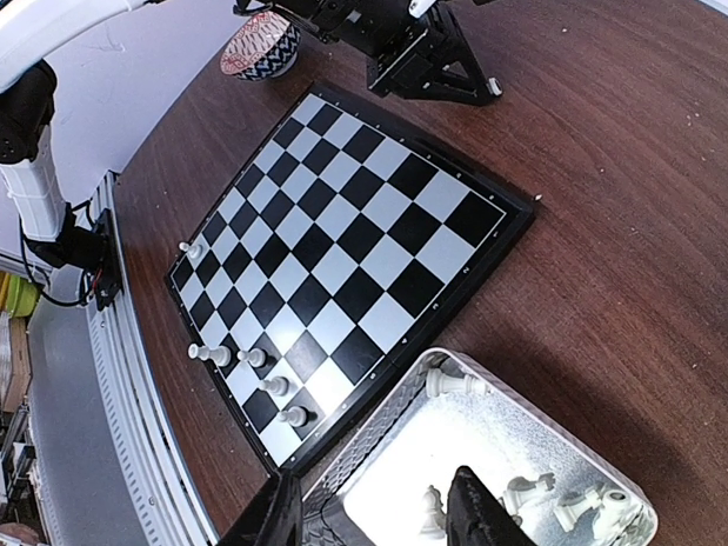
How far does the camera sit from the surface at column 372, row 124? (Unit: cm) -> I'd estimate 33.7cm.
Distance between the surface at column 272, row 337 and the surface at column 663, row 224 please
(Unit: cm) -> Around 31.0cm.
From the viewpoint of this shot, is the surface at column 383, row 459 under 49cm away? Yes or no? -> Yes
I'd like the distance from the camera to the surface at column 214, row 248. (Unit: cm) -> It's 39.2cm away.
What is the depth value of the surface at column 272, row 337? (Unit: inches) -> The depth is 12.7in.
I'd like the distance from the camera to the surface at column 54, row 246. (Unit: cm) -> Roughly 45.6cm.
